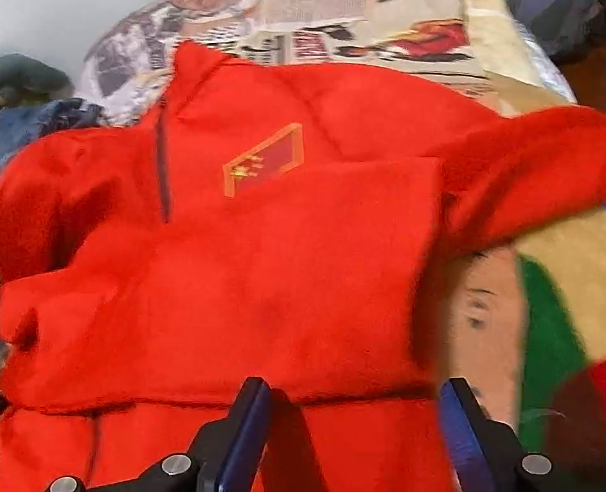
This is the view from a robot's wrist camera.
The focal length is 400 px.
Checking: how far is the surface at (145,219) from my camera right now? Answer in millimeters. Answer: 321 millimeters
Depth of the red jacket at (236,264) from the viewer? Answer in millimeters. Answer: 185 millimeters
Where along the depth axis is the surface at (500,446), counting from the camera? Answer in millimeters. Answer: 71 millimeters
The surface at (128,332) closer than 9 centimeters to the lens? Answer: no
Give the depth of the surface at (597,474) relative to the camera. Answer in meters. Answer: 0.09 meters
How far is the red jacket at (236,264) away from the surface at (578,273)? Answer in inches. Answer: 6 inches
